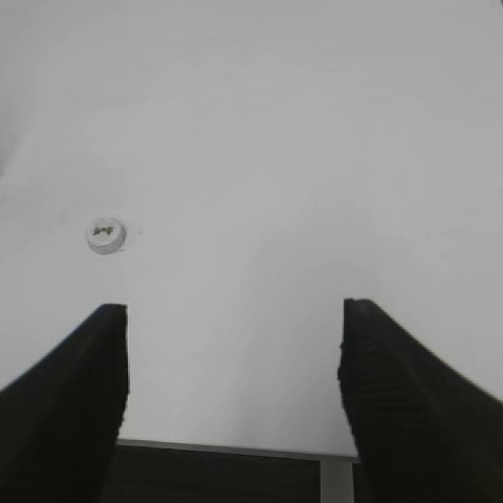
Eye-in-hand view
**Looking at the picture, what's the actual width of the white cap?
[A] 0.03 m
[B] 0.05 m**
A

